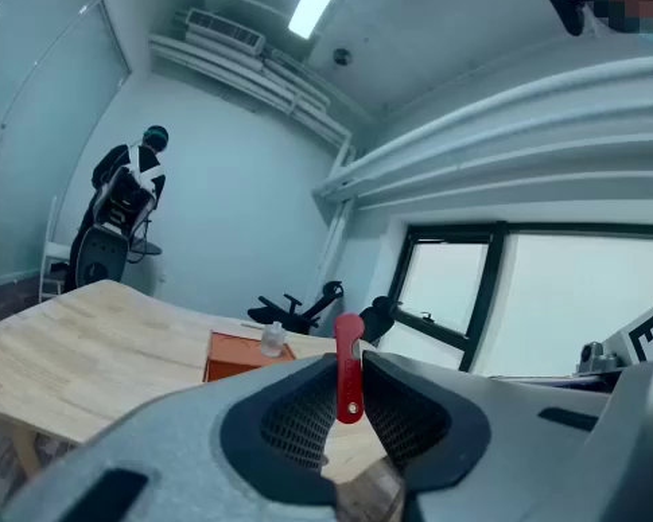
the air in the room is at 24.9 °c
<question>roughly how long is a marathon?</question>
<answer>about 42.2 km</answer>
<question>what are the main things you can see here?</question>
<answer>table, gripper, box, window, pipes, chairs, person</answer>
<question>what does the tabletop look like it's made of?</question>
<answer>it looks like it's made of light-colored wood.</answer>
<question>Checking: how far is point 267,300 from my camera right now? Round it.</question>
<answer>~1.8 m</answer>
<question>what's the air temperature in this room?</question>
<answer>the air in the room is at 24.9 °c.</answer>
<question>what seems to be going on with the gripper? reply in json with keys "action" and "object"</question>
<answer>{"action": "holding", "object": "small red item"}</answer>
